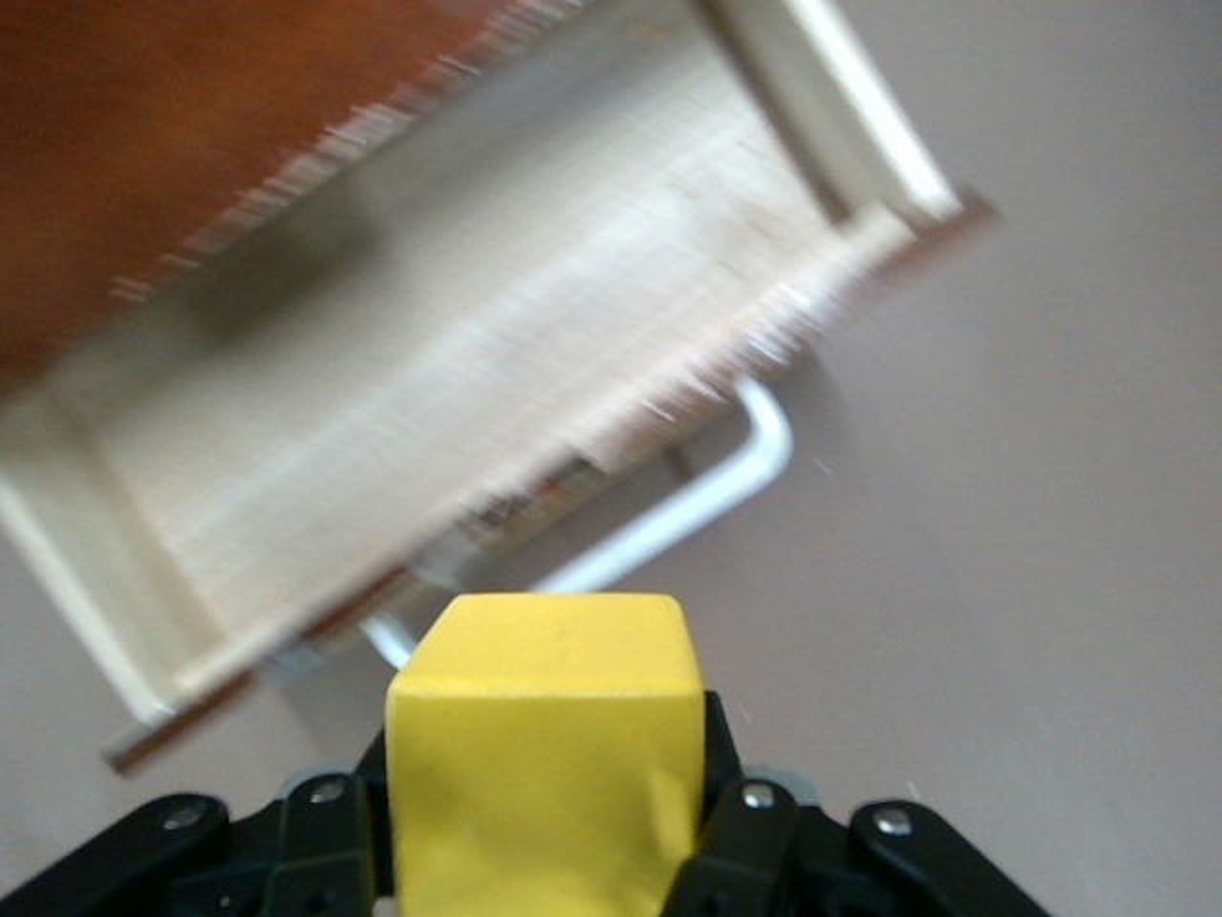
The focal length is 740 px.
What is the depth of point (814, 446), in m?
0.409
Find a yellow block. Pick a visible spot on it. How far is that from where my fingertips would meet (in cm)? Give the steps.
Where the fingertips would meet: pixel (567, 730), depth ≈ 16.4 cm
Yellow block: pixel (545, 715), depth ≈ 12.2 cm
Ahead = object depth − fingertip depth = 12.2 − 16.4 = -4.2 cm
Right of the fingertips ≈ -0.1 cm
Down from the fingertips ≈ -1.8 cm
Distance = √(ahead² + right² + down²) = √((-4.2)² + (-0.1)² + (-1.8)²) = 4.6 cm
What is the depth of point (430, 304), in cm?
29.1
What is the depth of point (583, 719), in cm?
12.2
